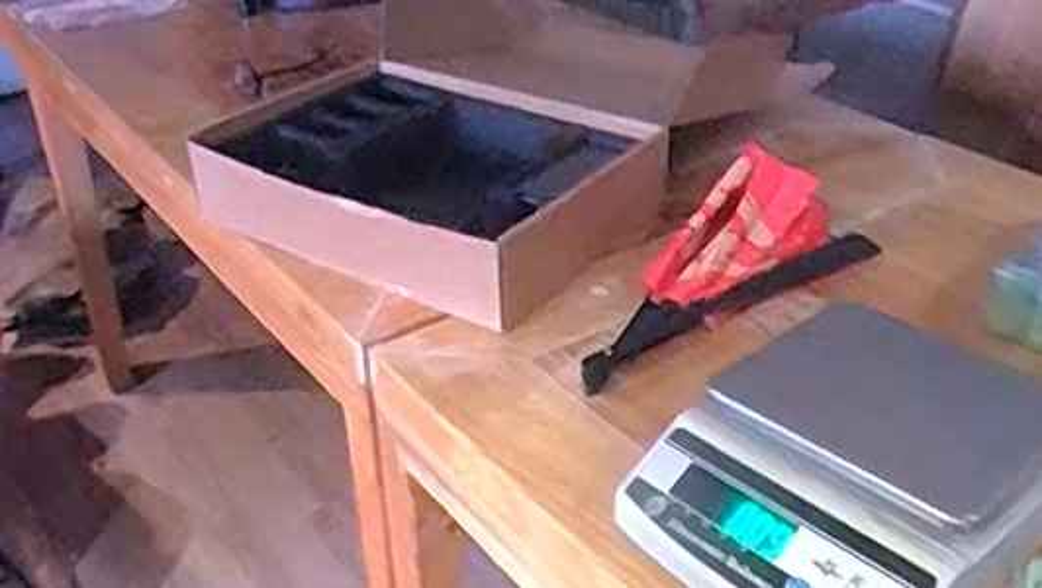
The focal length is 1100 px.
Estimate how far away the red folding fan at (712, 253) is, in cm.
88.1
